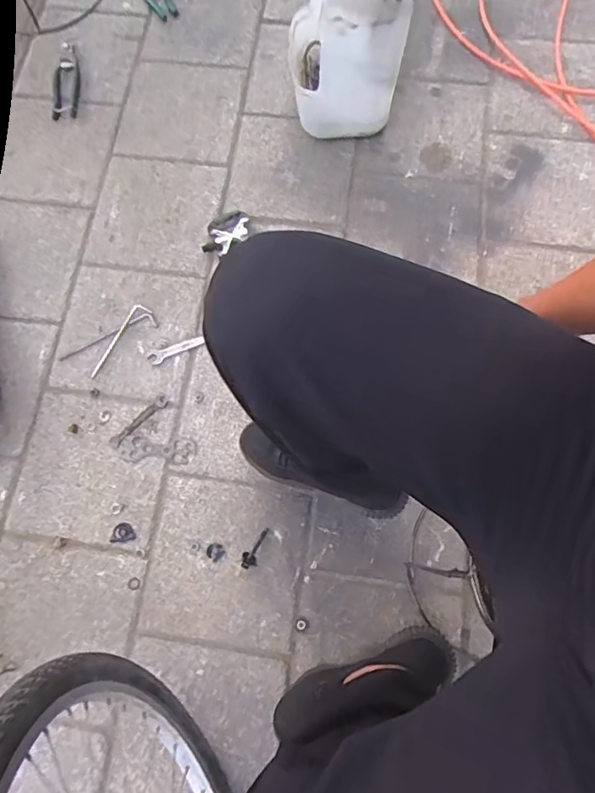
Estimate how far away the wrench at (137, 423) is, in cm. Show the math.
Edge pixels: (111, 444), (167, 398)
Physical span across the line of sight ≈ 12.5 cm
Span in pixels = √((167 - 111)² + (444 - 398)²) = 72 px
Focal length ≈ 500 px
Depth = focal length · physical span / span in pixels = 500 · 12.5 / 72 = 86.8 cm
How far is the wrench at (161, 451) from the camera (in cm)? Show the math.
Edge pixels: (114, 447), (196, 452)
Physical span across the line of sight ≈ 14.0 cm
Span in pixels = √((196 - 114)² + (452 - 447)²) = 82 px
Depth = focal length · physical span / span in pixels = 500 · 14.0 / 82 = 85.4 cm
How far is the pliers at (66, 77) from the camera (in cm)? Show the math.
Edge pixels: (68, 43), (65, 115)
Physical span across the line of sight ≈ 15.5 cm
Span in pixels = √((68 - 65)² + (115 - 43)²) = 72 px
Depth = focal length · physical span / span in pixels = 500 · 15.5 / 72 = 107.6 cm
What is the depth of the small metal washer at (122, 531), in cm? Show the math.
Edge pixels: (110, 537), (136, 537)
Physical span across the line of sight ≈ 4.3 cm
Span in pixels = 136 - 110 = 26 px
Depth = focal length · physical span / span in pixels = 500 · 4.3 / 26 = 82.7 cm
